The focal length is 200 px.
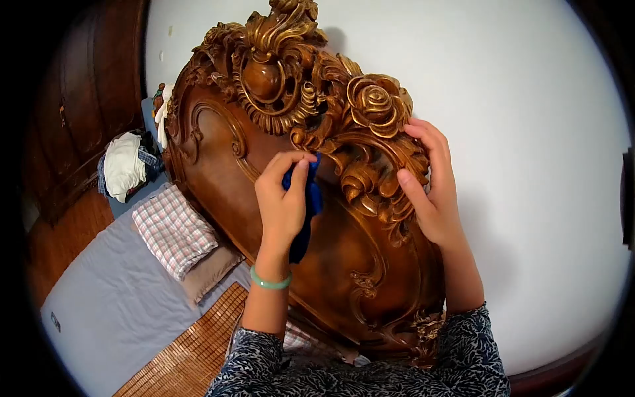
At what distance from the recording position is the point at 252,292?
0.935 ft

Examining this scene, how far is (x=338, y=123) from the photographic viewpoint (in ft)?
0.845

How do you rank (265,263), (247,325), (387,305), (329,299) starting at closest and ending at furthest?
1. (265,263)
2. (247,325)
3. (387,305)
4. (329,299)

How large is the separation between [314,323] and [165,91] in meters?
1.401

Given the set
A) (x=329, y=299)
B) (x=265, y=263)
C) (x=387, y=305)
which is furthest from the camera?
(x=329, y=299)

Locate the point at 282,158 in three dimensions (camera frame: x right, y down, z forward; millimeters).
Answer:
(-55, -50, 247)

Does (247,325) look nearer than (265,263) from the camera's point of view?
No

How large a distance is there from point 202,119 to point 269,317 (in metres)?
0.648

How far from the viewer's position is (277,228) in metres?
0.240

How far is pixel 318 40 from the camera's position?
0.237 metres

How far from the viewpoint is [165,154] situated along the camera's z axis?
99.7 centimetres

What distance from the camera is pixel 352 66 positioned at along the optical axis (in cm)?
23.5

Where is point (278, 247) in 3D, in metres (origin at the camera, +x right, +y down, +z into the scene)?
(-0.062, 0.062, 0.249)

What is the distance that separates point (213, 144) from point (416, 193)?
65.8 centimetres

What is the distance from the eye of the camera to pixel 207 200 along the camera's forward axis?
3.184 ft

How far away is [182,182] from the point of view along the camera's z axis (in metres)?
1.141

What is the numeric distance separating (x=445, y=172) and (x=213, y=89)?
603 millimetres

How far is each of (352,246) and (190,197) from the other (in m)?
1.194

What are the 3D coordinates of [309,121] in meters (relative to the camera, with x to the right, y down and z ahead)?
(-0.029, -0.126, 0.319)

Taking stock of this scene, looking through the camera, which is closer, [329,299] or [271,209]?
[271,209]

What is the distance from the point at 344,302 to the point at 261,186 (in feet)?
1.912

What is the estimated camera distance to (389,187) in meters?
0.265

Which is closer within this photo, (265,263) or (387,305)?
(265,263)
